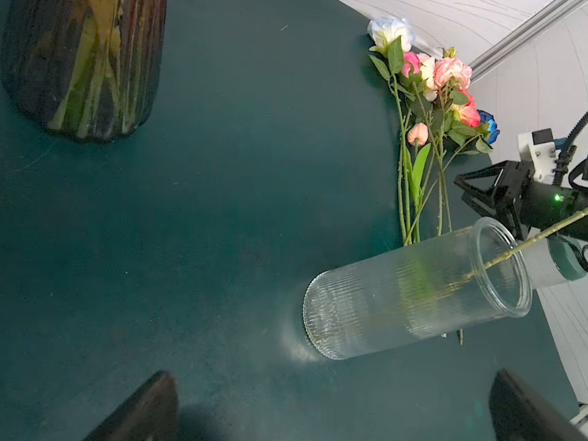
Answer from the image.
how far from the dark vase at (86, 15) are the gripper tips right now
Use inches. 9.7 inches
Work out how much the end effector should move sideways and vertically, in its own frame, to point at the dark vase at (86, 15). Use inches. 6.0 inches to the left; 3.3 inches up
